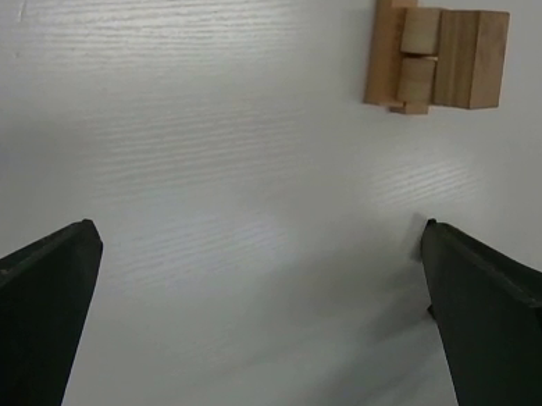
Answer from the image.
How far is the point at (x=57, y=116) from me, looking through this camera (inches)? roughly 10.8 inches
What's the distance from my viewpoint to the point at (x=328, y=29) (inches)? roughly 13.6 inches
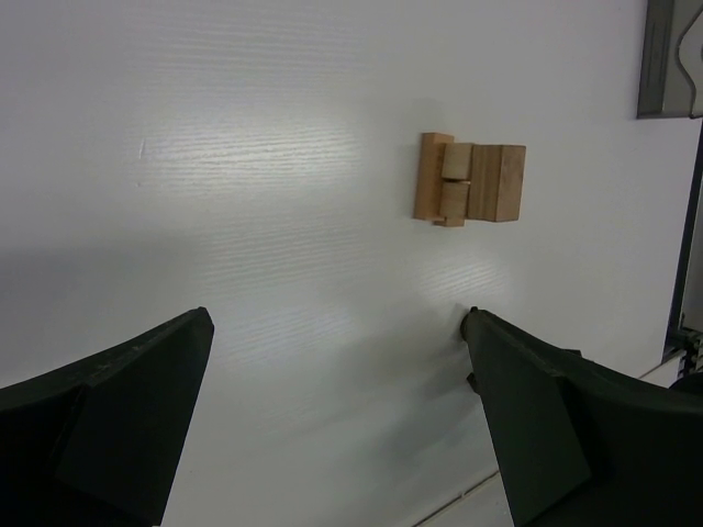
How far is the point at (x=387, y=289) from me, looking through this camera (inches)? roughly 15.2 inches
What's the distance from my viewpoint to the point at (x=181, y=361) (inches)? roughly 4.9 inches
